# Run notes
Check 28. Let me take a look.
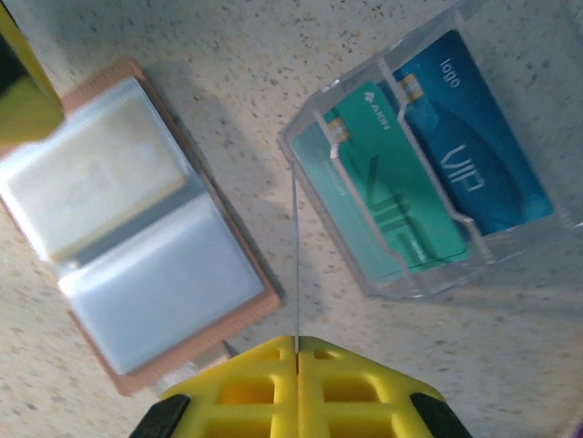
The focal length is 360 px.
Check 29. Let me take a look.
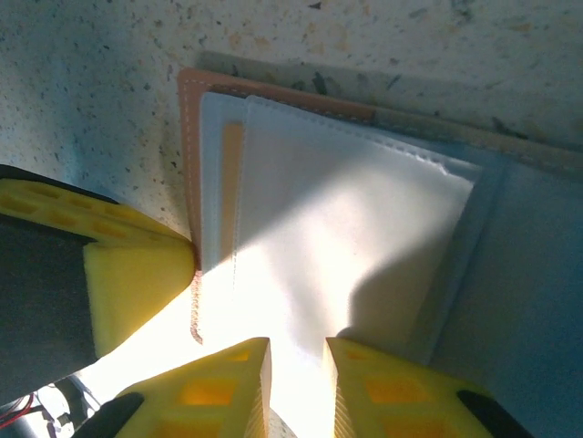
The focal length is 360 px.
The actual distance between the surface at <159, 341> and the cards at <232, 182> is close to 0.114 meters.
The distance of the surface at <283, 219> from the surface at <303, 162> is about 0.016 meters.
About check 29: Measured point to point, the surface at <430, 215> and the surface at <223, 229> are 0.061 meters apart.
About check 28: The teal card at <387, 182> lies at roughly 0.165 meters from the camera.
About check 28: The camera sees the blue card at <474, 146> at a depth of 0.151 meters.
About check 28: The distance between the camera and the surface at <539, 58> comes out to 0.195 meters.
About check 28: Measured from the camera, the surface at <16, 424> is 0.205 meters away.
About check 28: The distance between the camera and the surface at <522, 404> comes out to 0.204 meters.
